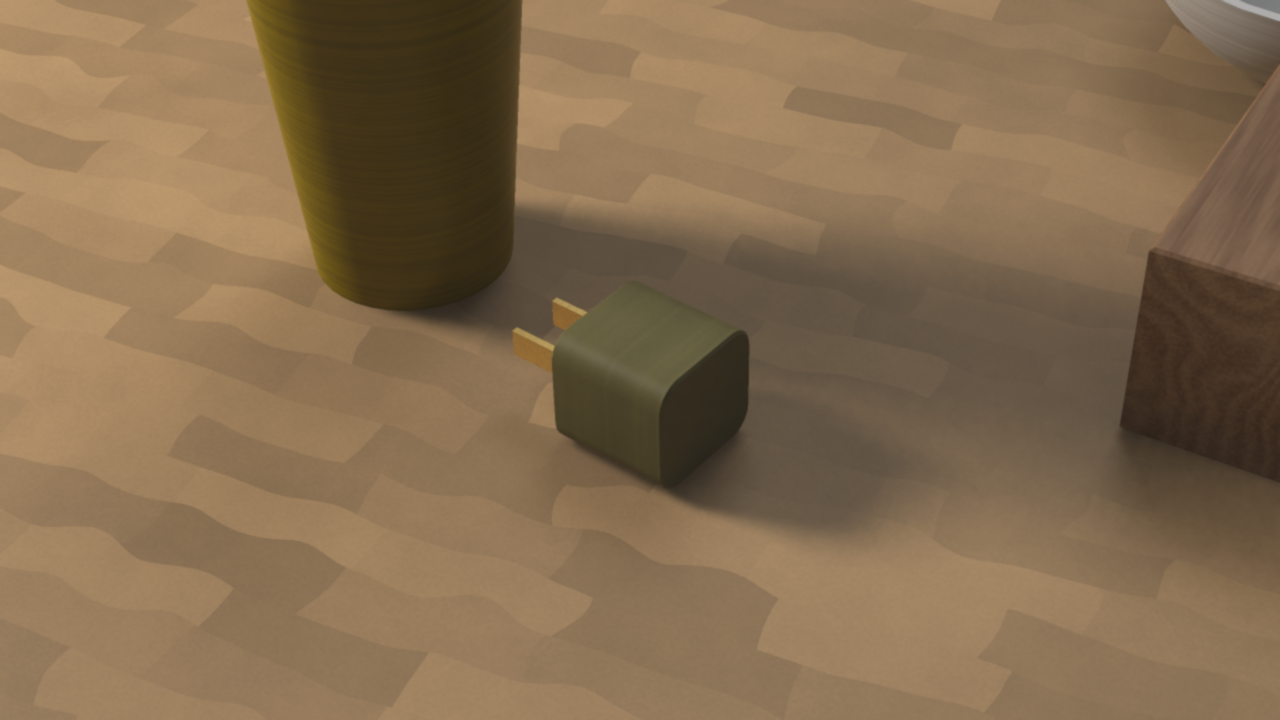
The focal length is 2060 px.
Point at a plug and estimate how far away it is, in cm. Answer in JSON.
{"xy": [645, 380], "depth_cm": 39.8}
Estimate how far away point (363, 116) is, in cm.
42.2
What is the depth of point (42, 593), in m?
0.394
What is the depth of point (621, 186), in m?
0.497
